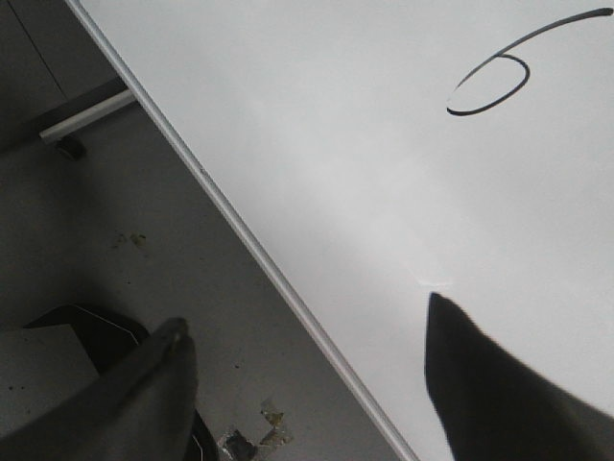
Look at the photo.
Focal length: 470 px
(1) What depth would a depth sensor at the camera report for point x=378, y=112? Give it in meters.
Solution: 0.344 m
(2) How far is point x=157, y=203 from me, looking through this camera? Give it in meters.
Solution: 1.144 m
(3) Compare the depth of point x=130, y=174 and point x=599, y=416; which is closer to the camera?
Solution: point x=599, y=416
(4) Is the camera more than 0.7 m away from point x=100, y=119?
Solution: yes
